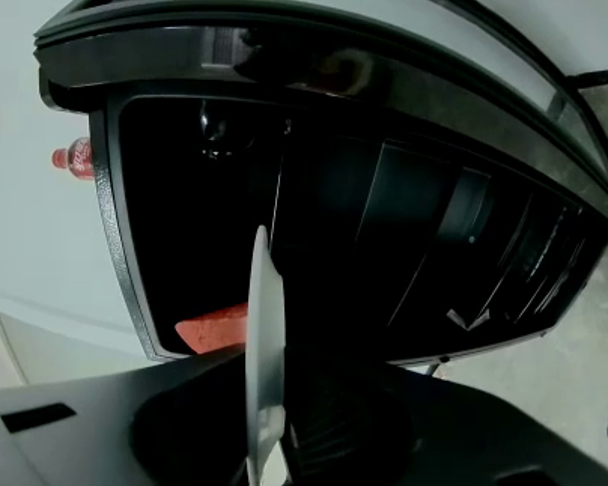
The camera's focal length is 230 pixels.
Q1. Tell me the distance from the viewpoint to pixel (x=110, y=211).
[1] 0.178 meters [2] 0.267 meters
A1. [1] 0.178 meters

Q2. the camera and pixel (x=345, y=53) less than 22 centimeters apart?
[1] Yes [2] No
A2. [1] Yes

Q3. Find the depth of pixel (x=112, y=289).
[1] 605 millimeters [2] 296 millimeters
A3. [1] 605 millimeters

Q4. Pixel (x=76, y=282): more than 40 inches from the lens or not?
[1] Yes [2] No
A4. [2] No

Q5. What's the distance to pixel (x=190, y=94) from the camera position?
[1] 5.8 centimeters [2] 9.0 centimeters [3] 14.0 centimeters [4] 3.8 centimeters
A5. [3] 14.0 centimeters

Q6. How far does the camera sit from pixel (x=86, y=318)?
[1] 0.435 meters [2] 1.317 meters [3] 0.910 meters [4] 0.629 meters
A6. [4] 0.629 meters

